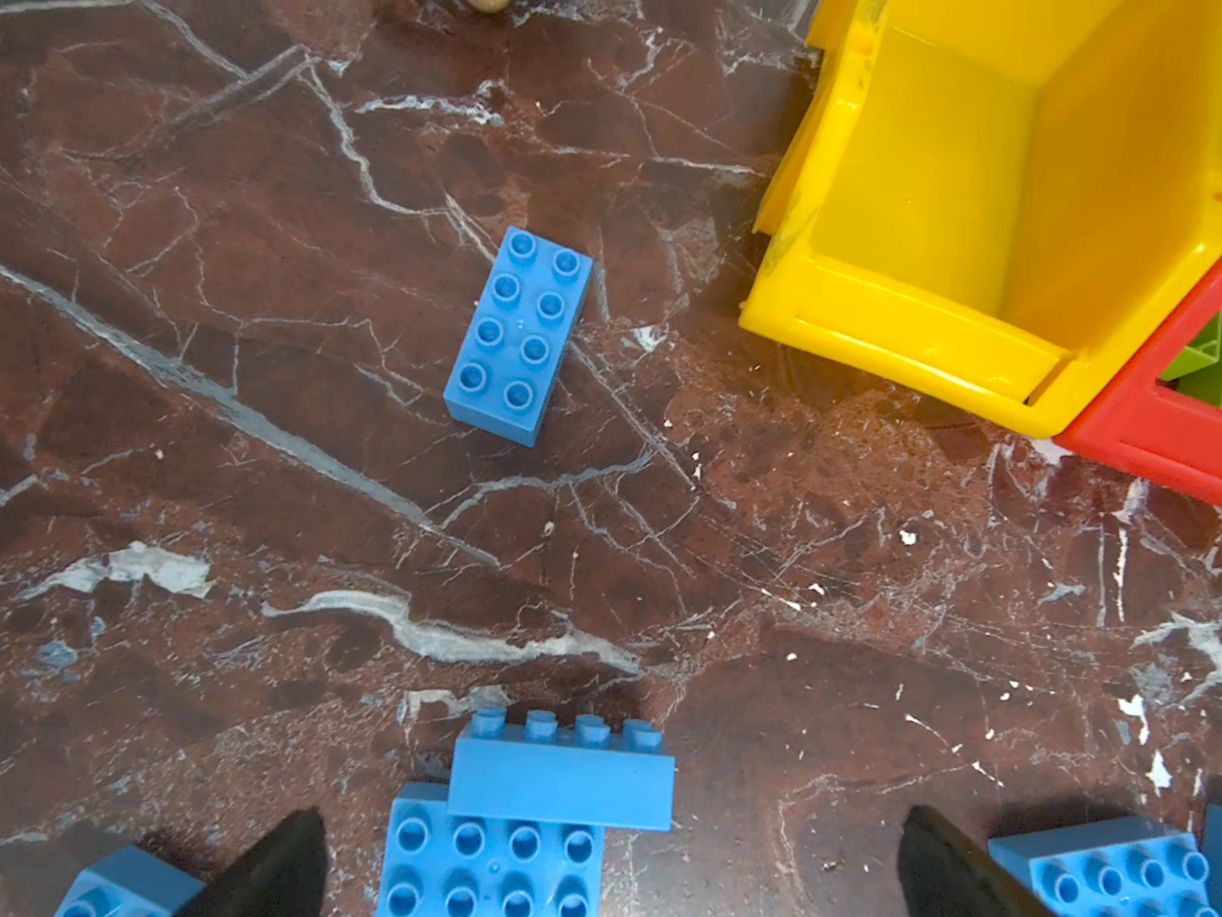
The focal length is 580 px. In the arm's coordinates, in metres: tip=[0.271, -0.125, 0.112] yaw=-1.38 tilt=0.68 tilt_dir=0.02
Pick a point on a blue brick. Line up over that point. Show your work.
Blue brick: pixel (541, 773)
Spot straight below the gripper: (568, 759)
Offset right in the image ≈ -0.008 m
Offset up in the image ≈ -0.004 m
Image right, in the arm's axes = (cos(yaw), sin(yaw)) = (cos(-1.38), sin(-1.38)) = (0.190, -0.982)
Image up, in the arm's axes = (-sin(yaw), cos(yaw)) = (0.982, 0.190)
Move = offset right × image right + offset up × image up = -0.008 × (0.190, -0.982) + (-0.004) × (0.982, 0.190) = (-0.005, 0.007) m
Goal = tip + move = (0.271, -0.125) + (-0.005, 0.007) = (0.266, -0.118) m
Distance to move = √((-0.005)² + 0.007²) = 0.009 m
Lined up before the move (within 0.02 m)? 0.009 < 0.02, so yes
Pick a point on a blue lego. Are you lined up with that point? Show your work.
Blue lego: pixel (501, 382)
Spot straight below the gripper: (568, 759)
Offset right in the image ≈ -0.022 m
Offset up in the image ≈ 0.110 m
Image right, in the arm's axes = (cos(yaw), sin(yaw)) = (cos(-1.38), sin(-1.38)) = (0.190, -0.982)
Image up, in the arm's axes = (-sin(yaw), cos(yaw)) = (0.982, 0.190)
Move = offset right × image right + offset up × image up = -0.022 × (0.190, -0.982) + 0.110 × (0.982, 0.190) = (0.104, 0.043) m
Goal = tip + move = (0.271, -0.125) + (0.104, 0.043) = (0.375, -0.082) m
Distance to move = √(0.104² + 0.043²) = 0.113 m
Lined up (within 0.02 m)? 0.113 ≥ 0.02, so no
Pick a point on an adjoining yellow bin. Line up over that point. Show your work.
Adjoining yellow bin: pixel (995, 213)
Spot straight below the gripper: (568, 759)
Offset right in the image ≈ 0.185 m
Offset up in the image ≈ 0.199 m
Image right, in the arm's axes = (cos(yaw), sin(yaw)) = (cos(-1.38), sin(-1.38)) = (0.190, -0.982)
Image up, in the arm's axes = (-sin(yaw), cos(yaw)) = (0.982, 0.190)
Move = offset right × image right + offset up × image up = 0.185 × (0.190, -0.982) + 0.199 × (0.982, 0.190) = (0.231, -0.144) m
Goal = tip + move = (0.271, -0.125) + (0.231, -0.144) = (0.502, -0.269) m
Distance to move = √(0.231² + (-0.144)²) = 0.272 m
Lined up before the move (within 0.02 m)? 0.272 ≥ 0.02, so no
